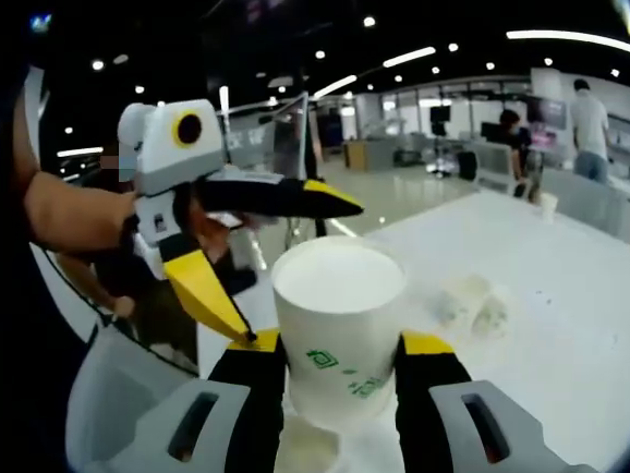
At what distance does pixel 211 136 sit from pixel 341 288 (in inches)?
6.09

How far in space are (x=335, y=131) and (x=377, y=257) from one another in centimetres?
598.4

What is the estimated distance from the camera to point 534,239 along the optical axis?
1.422ft

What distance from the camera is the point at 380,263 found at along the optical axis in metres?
0.089

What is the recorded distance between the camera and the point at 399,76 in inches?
178.04

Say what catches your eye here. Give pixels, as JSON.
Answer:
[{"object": "standing cup", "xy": [304, 448]}, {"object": "white worktop", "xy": [555, 325]}]

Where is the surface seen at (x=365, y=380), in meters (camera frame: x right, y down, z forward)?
(0.020, 0.061, 0.081)

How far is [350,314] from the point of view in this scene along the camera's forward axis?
2.72 inches

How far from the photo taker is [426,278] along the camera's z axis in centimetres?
42.6

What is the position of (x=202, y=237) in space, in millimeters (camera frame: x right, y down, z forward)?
(-97, 1, 182)

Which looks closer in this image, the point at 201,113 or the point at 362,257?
the point at 362,257

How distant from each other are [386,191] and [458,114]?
114.16 inches

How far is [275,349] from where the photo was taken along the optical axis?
8.7 centimetres

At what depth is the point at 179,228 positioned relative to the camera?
0.124 metres

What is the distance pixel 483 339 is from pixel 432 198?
3.466 metres

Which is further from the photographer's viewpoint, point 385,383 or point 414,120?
point 414,120

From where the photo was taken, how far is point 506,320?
0.228m

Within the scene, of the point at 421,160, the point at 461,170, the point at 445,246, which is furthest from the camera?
the point at 421,160
